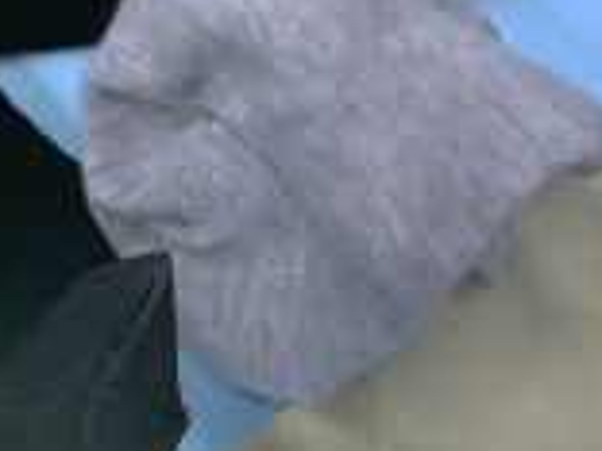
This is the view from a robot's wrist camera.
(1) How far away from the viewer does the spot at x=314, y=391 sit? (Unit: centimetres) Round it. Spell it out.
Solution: Fourteen centimetres
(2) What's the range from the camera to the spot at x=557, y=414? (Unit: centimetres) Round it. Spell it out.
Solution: Fourteen centimetres
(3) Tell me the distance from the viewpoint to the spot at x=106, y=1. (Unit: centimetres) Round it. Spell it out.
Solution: Seventeen centimetres
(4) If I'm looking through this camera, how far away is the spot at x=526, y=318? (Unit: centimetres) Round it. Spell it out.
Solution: Fifteen centimetres
